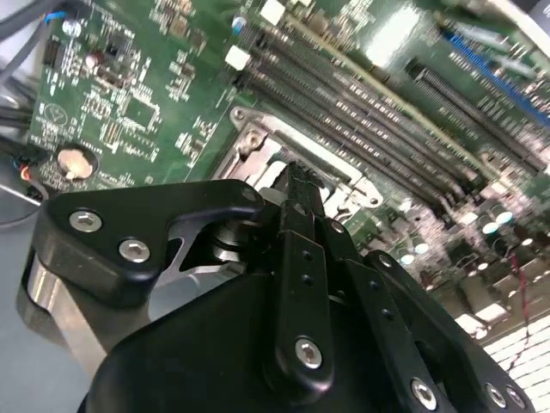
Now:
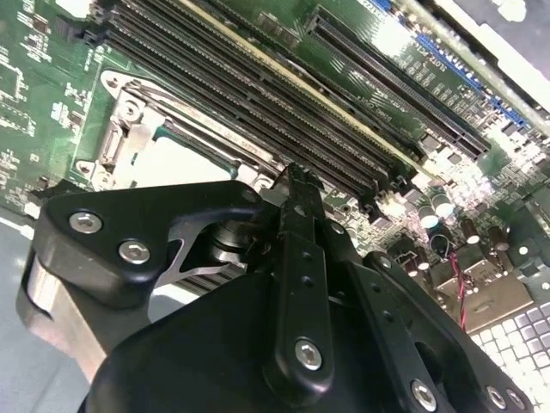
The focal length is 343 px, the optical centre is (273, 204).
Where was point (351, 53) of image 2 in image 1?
[441, 94]
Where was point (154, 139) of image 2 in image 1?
[268, 164]
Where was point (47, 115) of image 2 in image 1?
[172, 143]
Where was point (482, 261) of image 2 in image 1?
[534, 260]
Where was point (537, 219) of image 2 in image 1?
out of view
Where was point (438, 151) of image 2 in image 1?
[501, 170]
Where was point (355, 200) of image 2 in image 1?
[427, 211]
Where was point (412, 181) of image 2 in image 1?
[480, 194]
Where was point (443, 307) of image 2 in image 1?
[499, 301]
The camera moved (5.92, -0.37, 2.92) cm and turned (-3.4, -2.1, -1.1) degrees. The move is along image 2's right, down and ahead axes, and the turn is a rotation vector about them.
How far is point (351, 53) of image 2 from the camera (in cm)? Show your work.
Match in image 1: (441, 94)
Lens distortion: small
Corrected for the turn = (441, 94) rotated by (3.4, 2.1, 1.1) degrees = (463, 72)
Disparity in x = 463 - 351 = 112 px
Pixels from centre = 463 - 273 = 190 px
Depth = (focal length × move right - pixels from centre × move ahead) / disparity = (343 × 5.92 - 190 × 2.92) / 112 = (2030.56 - 554.8) / 112 = 1475.76 / 112 = 13.2 cm
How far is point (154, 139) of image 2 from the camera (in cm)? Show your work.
Match in image 1: (268, 164)
Lens distortion: small
Corrected for the turn = (268, 164) rotated by (3.4, 2.1, 1.1) degrees = (282, 143)
Disparity in x = 282 - 154 = 128 px
Pixels from centre = 282 - 273 = 9 px
Depth = (focal length × move right - pixels from centre × move ahead) / disparity = (343 × 5.92 - 9 × 2.92) / 128 = (2030.56 - 26.28) / 128 = 2004.28 / 128 = 15.7 cm
